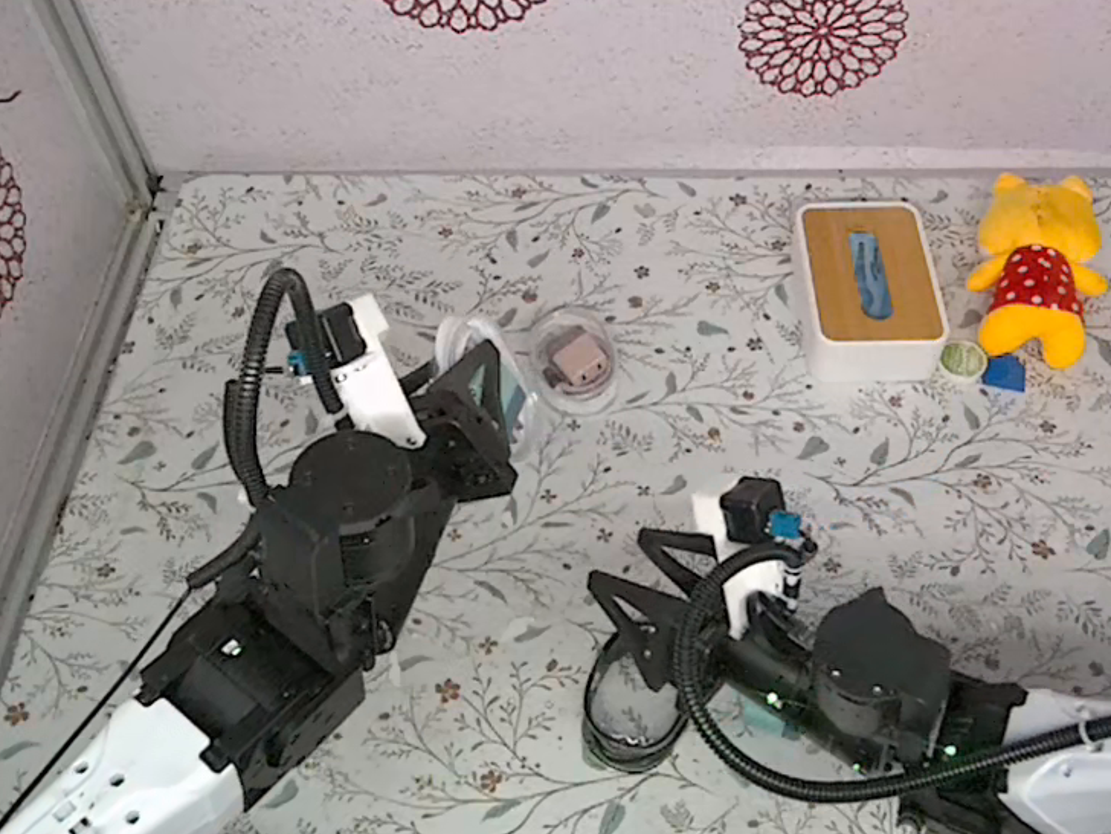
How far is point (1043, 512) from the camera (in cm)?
98.8
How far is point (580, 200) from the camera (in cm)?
122.6
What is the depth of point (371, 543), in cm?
53.4
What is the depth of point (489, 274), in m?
1.157
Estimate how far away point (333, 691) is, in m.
0.542
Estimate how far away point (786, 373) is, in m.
1.085
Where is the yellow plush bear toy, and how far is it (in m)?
(1040, 239), 1.090 m
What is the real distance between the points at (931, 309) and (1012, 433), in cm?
13.4
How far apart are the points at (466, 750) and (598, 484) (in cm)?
24.7
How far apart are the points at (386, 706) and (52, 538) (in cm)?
34.0
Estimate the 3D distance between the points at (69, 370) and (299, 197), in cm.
28.7
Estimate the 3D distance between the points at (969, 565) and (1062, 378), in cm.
23.0
